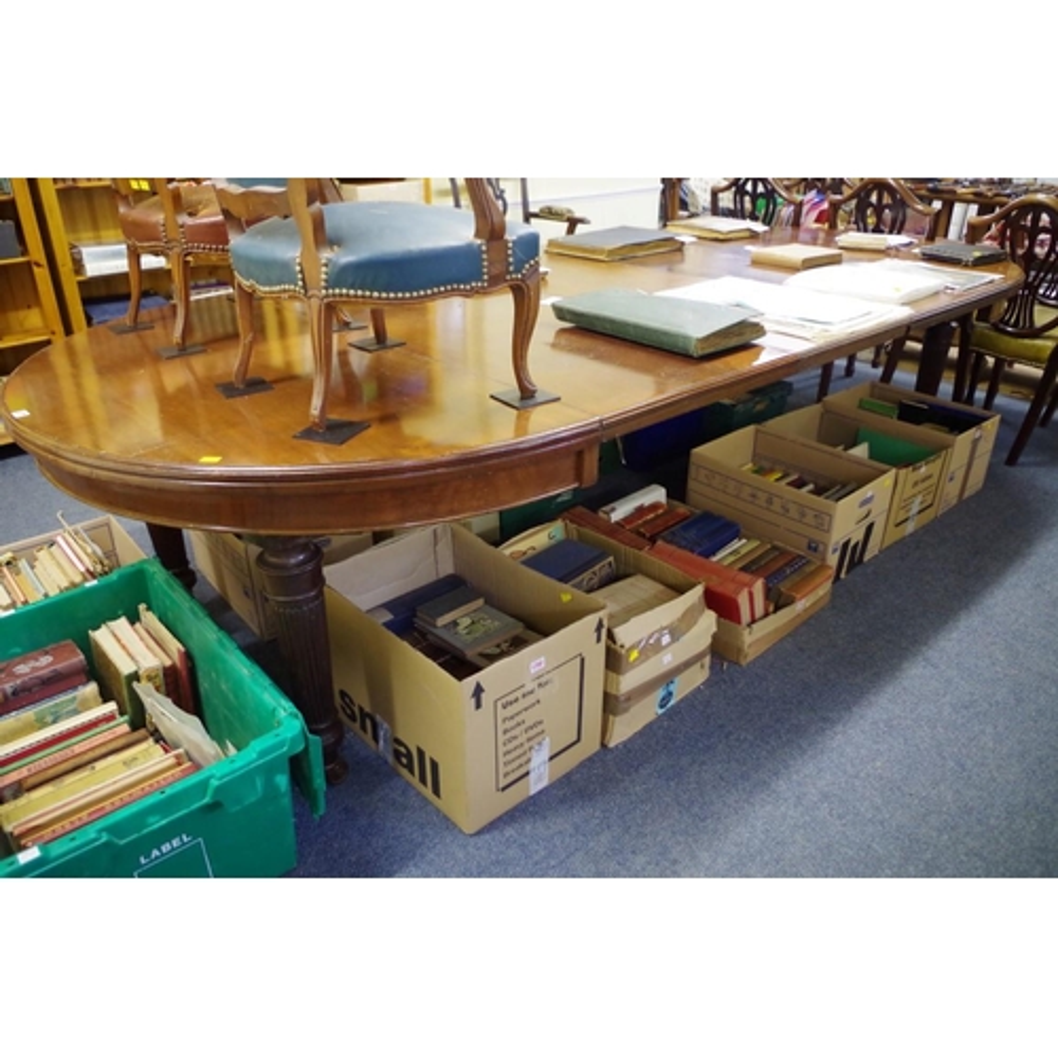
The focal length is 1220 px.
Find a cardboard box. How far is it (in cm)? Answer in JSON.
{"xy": [483, 707], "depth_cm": 197.4}
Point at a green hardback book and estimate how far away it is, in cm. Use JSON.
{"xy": [661, 320], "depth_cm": 223.7}
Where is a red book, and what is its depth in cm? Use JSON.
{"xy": [720, 585], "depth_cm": 244.7}
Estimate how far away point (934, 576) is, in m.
2.82
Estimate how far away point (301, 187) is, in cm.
173.0
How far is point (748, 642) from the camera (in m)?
2.47
